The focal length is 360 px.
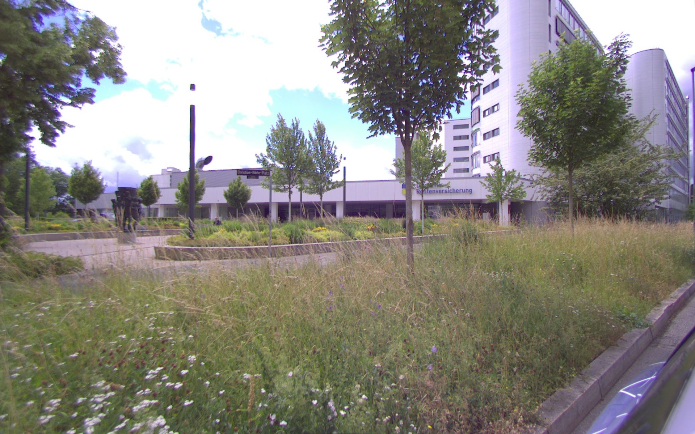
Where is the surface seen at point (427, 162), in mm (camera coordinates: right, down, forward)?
(4857, -2797, 20668)

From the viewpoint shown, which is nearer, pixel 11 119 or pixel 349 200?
pixel 11 119

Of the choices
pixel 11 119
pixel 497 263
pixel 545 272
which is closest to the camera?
pixel 545 272

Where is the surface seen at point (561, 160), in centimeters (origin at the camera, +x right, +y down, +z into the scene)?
(712, -165, 1170)

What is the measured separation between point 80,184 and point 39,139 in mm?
23406

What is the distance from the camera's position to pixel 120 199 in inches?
865

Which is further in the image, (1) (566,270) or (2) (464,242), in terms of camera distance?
(2) (464,242)

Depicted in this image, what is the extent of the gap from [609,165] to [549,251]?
13.9 m

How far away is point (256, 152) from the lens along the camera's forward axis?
20034mm

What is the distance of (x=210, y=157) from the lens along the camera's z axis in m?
66.1

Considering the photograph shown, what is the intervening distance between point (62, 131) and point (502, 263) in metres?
13.2

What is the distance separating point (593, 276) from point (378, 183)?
38053mm

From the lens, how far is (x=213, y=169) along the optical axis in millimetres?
62720

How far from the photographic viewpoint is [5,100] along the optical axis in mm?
9074

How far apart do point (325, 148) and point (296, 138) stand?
133 inches

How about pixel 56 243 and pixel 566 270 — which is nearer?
pixel 566 270

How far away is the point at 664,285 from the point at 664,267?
75 cm

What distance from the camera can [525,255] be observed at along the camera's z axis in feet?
24.7

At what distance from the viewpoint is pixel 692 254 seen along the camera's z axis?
31.4 ft

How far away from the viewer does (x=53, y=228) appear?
80.9 feet

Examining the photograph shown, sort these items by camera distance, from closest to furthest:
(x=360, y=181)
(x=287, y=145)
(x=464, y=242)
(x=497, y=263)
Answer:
(x=497, y=263)
(x=464, y=242)
(x=287, y=145)
(x=360, y=181)

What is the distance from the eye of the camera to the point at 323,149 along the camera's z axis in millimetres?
22724

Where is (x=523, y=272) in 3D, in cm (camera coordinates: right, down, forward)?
(340, 109, 677)
